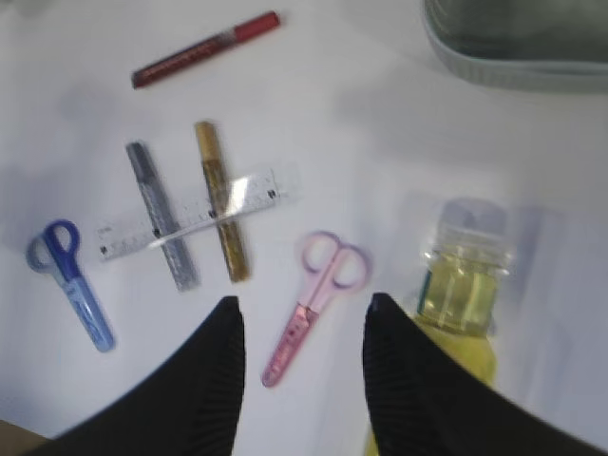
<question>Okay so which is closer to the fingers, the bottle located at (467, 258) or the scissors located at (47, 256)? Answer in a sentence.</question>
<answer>Of the bottle and the scissors located at (47, 256), the one the claw is nearest to is the bottle.</answer>
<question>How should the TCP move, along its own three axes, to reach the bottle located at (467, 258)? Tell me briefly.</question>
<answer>Go 96 mm right, 61 mm down and 127 mm forward.</answer>
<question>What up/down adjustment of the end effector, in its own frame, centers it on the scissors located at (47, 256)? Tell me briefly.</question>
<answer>It's 133 mm down.</answer>
